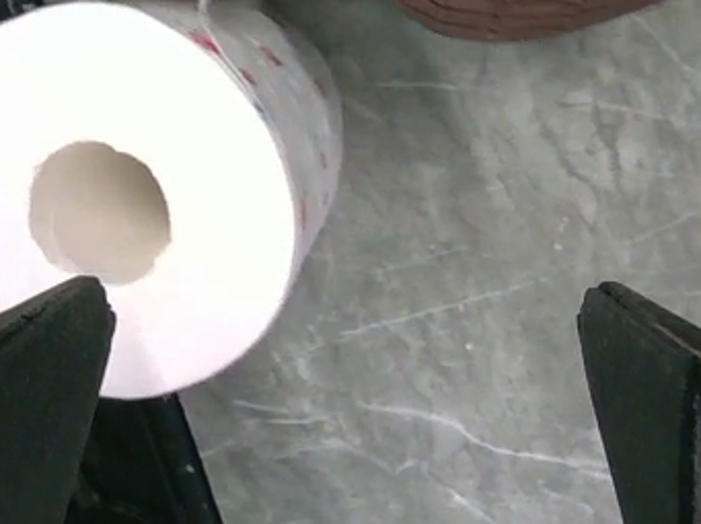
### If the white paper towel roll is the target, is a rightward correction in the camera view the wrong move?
yes

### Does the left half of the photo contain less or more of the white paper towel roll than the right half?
more

